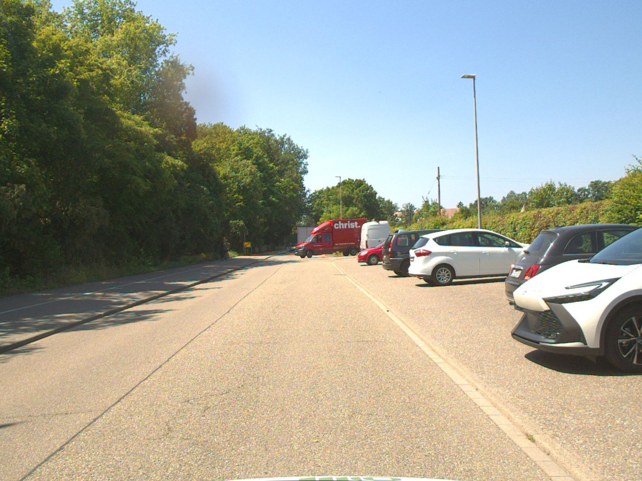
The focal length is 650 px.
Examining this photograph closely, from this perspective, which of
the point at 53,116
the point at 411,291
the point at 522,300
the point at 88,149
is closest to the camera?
the point at 522,300

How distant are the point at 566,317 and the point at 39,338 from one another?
9099mm

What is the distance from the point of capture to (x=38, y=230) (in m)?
25.0

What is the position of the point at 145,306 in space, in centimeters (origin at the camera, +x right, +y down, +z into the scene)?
(-473, 170, 1740)

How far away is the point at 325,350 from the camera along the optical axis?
29.3 feet

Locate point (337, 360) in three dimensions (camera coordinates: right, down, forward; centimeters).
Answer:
(21, 144, 815)

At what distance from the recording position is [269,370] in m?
7.54

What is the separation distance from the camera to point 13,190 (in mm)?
21873

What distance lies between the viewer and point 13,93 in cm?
2295

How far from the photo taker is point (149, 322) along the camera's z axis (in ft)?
42.8

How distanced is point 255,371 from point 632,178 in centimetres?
1379

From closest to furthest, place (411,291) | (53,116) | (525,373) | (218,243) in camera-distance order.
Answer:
(525,373) < (411,291) < (53,116) < (218,243)

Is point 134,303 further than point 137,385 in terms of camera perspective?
Yes

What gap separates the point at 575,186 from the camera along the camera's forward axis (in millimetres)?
29905

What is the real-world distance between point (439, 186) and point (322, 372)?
60542 millimetres

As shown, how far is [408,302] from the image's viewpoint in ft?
49.0

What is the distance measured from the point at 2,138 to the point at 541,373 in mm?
21482

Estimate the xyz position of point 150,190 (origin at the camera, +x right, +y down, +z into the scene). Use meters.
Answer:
(-10.48, -2.91, 39.67)

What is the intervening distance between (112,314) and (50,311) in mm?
1611

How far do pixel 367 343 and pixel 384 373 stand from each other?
213cm

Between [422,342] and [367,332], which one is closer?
[422,342]

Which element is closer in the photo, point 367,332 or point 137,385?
point 137,385

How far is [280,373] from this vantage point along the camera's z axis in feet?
24.2
